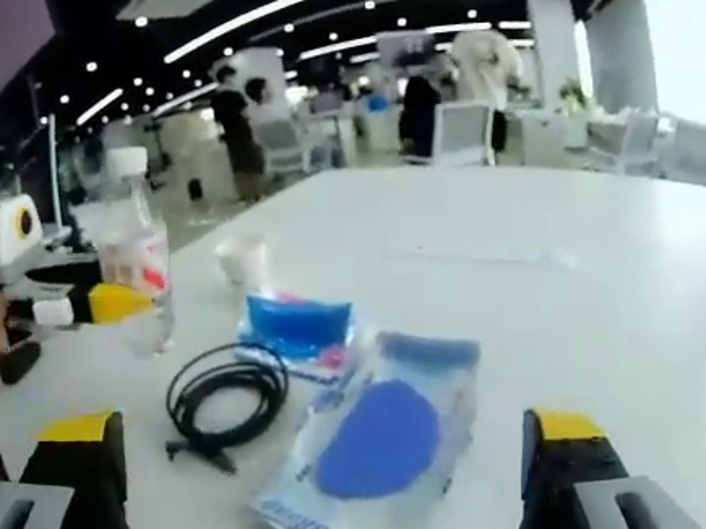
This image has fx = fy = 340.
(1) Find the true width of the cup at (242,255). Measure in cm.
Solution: 5.8 cm
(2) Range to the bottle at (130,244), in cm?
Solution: 22.7 cm
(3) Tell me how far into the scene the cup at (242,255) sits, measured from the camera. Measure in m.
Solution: 0.416 m
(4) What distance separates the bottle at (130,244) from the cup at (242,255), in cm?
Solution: 19.4 cm
